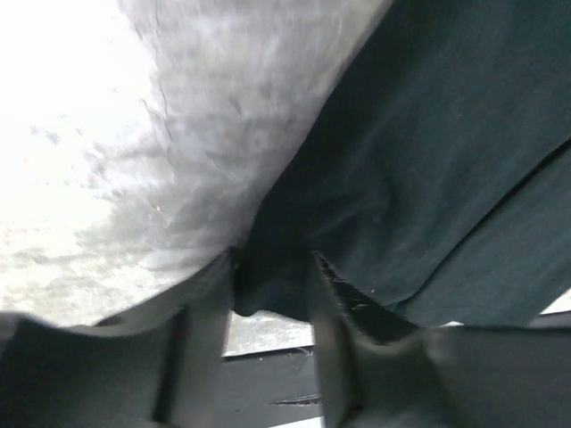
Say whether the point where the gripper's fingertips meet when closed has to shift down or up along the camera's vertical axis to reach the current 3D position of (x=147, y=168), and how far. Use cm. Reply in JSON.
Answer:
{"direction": "up", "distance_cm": 3.3}

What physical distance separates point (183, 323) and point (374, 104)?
8.6 cm

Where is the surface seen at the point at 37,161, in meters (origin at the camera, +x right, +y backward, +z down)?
(-0.073, -0.103, -0.016)

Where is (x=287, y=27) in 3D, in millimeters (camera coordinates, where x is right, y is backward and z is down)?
(1, -95, -52)

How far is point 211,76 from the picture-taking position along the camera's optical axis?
0.099 meters

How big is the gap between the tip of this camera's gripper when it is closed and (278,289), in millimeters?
26

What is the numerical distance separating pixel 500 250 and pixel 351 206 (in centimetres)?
10.9

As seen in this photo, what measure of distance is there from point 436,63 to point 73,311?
0.171m

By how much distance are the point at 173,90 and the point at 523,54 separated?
4.45 inches

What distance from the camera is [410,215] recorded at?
0.499ft

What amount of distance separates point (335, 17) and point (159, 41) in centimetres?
4.8

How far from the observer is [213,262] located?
0.125 metres

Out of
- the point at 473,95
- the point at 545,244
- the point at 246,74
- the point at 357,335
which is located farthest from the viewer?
the point at 545,244

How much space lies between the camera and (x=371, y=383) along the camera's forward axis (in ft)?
0.171

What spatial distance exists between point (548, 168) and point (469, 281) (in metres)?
0.079

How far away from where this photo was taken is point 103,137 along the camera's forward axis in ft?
0.337

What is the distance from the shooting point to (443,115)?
4.88 inches

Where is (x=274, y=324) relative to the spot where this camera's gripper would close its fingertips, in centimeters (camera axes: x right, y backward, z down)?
(0.0, -4.9, 4.4)

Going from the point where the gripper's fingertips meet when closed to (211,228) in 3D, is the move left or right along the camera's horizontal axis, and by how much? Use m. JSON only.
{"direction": "left", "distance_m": 0.023}

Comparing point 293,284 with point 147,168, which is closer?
point 147,168

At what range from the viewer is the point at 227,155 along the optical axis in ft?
0.385

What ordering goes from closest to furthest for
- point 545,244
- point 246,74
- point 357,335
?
1. point 357,335
2. point 246,74
3. point 545,244

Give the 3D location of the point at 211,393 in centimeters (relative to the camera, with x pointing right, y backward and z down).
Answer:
(-2.2, -10.6, 5.4)

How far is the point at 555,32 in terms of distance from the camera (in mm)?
110

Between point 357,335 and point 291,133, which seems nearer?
point 357,335

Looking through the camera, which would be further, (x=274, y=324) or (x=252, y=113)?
(x=274, y=324)

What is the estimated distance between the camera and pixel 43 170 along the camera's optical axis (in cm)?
10.5
